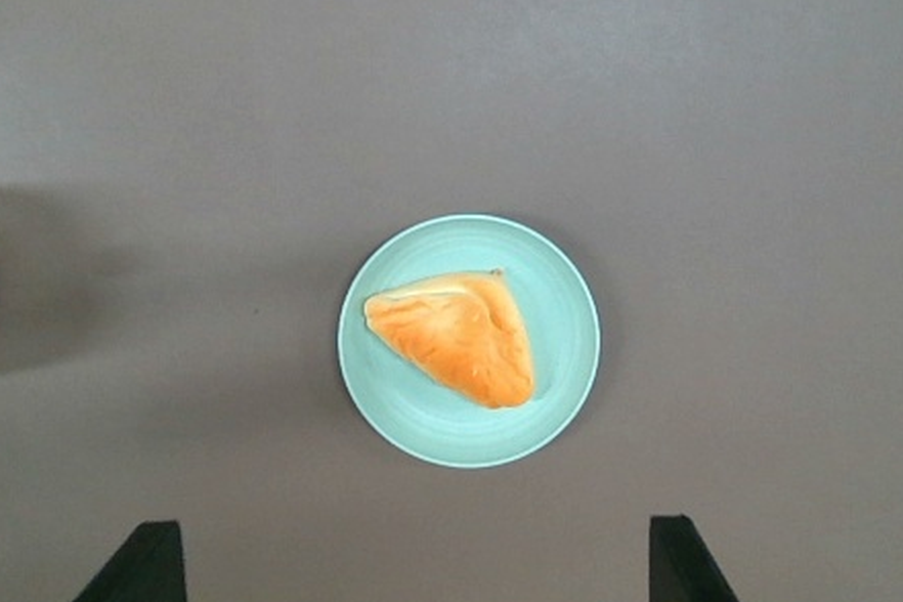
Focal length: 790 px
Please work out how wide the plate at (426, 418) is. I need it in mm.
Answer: About 200 mm.
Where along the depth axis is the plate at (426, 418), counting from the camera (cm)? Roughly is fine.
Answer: About 62 cm.
